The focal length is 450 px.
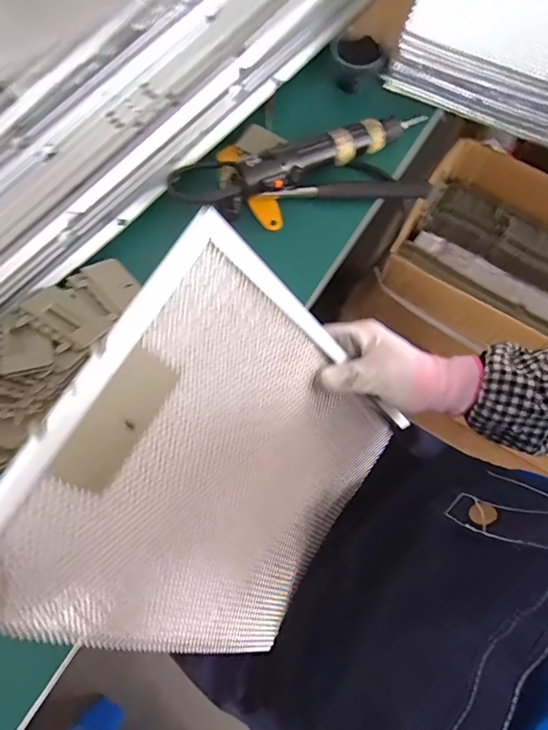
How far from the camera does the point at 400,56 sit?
1.709 feet

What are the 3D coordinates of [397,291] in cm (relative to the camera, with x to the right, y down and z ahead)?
(18.5, -11.1, 66.9)

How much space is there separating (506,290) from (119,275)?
625 millimetres

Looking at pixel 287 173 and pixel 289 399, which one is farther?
pixel 287 173

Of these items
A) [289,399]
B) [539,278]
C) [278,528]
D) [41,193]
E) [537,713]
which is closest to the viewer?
[537,713]

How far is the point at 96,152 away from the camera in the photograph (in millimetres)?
497

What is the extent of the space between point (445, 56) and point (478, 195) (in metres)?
0.30

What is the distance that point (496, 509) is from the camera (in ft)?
0.89

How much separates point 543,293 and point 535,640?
26.55 inches

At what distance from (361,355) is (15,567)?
11.56 inches

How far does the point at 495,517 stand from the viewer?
26.6cm

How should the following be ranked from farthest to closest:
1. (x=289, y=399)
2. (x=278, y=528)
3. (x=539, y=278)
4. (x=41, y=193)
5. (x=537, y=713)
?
(x=539, y=278)
(x=41, y=193)
(x=278, y=528)
(x=289, y=399)
(x=537, y=713)

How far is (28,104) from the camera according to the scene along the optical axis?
449mm

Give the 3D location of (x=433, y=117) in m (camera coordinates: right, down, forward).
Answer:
(0.198, -0.308, 0.556)

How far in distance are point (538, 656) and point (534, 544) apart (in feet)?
0.19

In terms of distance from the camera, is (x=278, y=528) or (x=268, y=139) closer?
(x=278, y=528)

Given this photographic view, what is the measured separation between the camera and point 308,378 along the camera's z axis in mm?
380

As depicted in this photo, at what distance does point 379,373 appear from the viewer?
38.4 cm

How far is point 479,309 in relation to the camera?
60.9 cm

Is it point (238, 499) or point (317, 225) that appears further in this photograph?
point (317, 225)

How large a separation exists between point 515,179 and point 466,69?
254 mm

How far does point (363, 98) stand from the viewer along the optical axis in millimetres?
580

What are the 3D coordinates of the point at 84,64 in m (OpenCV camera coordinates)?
(-0.194, -0.308, 0.457)
